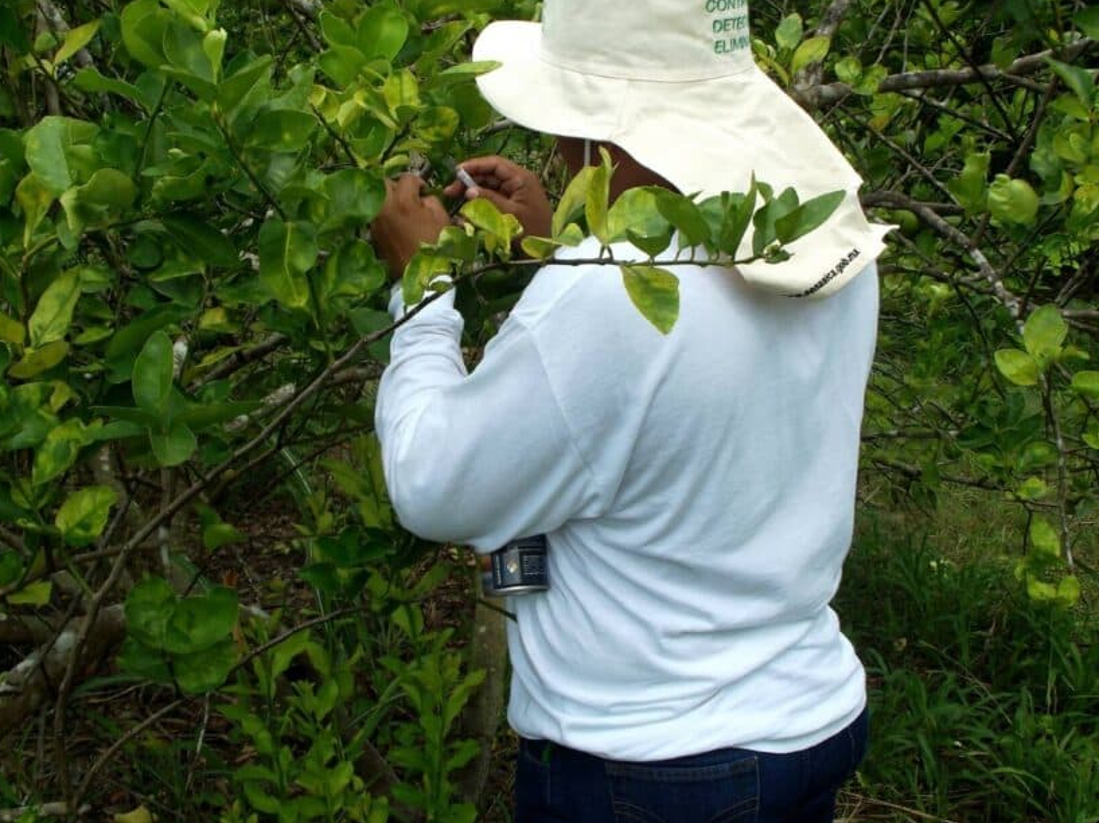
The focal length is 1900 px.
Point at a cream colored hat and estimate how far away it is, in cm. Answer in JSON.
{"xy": [673, 86], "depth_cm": 195.2}
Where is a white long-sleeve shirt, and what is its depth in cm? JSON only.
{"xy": [653, 500], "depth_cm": 197.0}
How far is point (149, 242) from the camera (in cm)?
195.2
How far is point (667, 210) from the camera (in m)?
1.682
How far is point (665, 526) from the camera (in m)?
1.982
